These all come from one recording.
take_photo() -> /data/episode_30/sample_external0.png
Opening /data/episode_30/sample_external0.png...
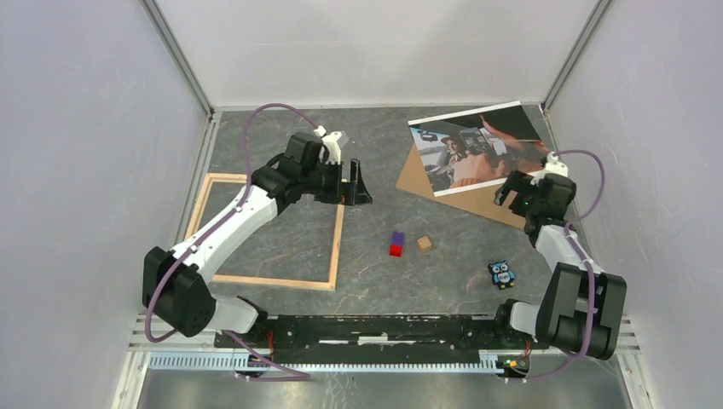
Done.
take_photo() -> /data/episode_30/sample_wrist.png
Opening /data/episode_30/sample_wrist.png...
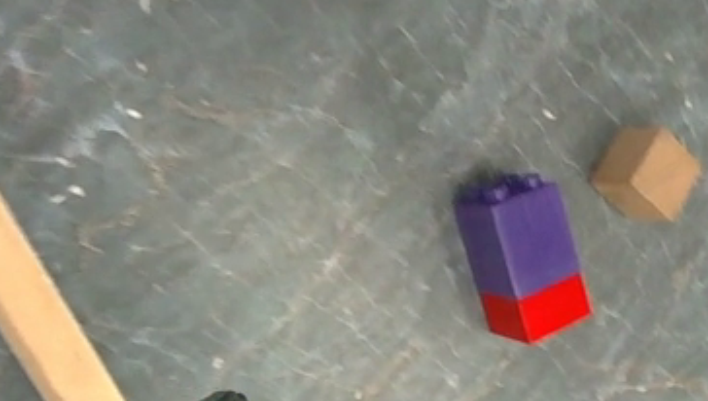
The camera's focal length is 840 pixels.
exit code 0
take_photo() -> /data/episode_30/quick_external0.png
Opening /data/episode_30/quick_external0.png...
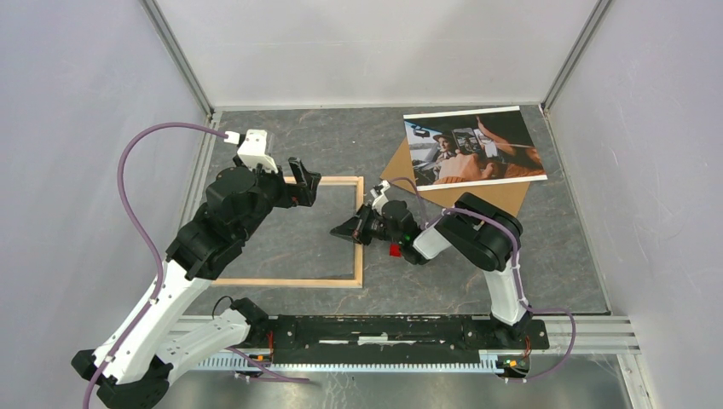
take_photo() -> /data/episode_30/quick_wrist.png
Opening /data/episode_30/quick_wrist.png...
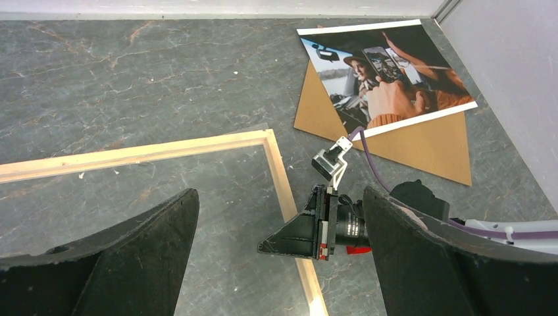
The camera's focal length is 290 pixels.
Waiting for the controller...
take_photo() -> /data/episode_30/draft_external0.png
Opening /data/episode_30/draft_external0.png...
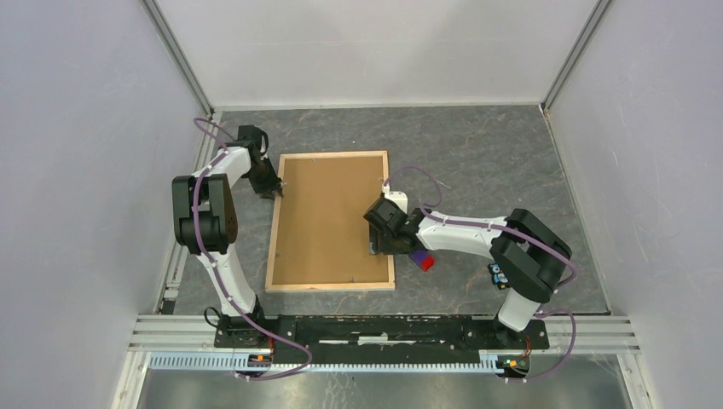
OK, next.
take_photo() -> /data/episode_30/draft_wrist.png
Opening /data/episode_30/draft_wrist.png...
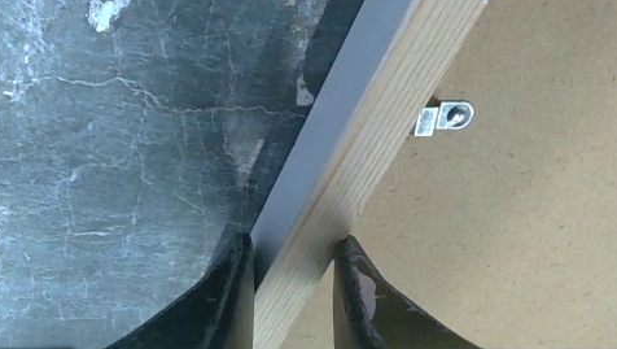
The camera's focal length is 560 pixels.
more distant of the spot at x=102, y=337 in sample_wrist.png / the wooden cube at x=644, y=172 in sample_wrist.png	The wooden cube at x=644, y=172 in sample_wrist.png
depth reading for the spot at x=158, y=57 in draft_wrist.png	0.122 m
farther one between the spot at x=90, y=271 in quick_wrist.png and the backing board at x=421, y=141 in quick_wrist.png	The backing board at x=421, y=141 in quick_wrist.png
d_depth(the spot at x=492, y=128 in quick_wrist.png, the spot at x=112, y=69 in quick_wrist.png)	0.192 m
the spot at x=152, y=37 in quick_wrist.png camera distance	0.558 m
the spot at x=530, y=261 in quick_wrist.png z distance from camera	0.050 m
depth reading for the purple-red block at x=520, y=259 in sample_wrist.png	0.319 m
